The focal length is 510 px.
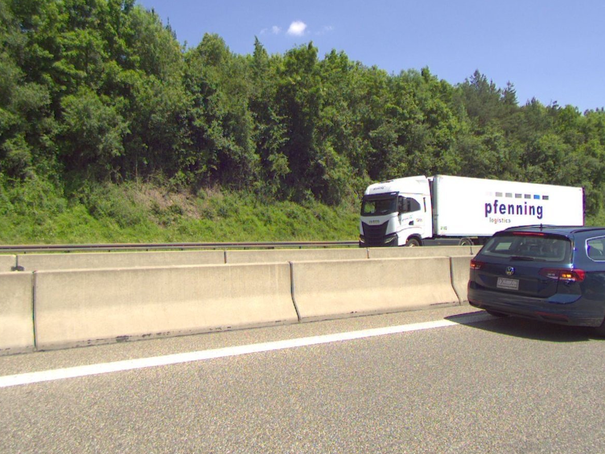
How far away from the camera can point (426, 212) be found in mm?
25879

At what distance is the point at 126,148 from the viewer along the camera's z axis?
3699cm

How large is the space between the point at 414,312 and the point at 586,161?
228 ft

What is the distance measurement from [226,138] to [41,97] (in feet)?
46.3

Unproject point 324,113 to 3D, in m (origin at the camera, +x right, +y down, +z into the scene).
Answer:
(1.74, -9.21, 43.23)

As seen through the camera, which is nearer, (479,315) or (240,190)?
(479,315)

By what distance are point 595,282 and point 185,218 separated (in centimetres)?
2909

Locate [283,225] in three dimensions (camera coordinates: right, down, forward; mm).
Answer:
(-1527, -86, 38517)

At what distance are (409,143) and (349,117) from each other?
28.9 feet

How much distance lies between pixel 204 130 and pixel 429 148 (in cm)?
2580

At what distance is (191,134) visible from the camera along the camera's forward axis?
38293 millimetres

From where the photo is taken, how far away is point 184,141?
3896 cm

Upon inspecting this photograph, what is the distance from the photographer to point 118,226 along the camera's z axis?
29859 mm

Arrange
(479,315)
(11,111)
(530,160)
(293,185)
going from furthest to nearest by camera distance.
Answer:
1. (530,160)
2. (293,185)
3. (11,111)
4. (479,315)

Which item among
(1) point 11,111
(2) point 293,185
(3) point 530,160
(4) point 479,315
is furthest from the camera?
(3) point 530,160

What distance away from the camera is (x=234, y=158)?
40.1 metres

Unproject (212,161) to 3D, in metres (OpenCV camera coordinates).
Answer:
(-6.94, -4.83, 38.47)

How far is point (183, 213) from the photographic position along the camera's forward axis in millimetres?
35080

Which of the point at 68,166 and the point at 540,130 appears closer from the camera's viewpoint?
the point at 68,166

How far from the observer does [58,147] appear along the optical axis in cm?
3243

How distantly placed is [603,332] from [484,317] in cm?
146

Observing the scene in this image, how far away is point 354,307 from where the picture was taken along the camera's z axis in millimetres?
7931

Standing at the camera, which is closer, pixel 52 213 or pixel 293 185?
pixel 52 213
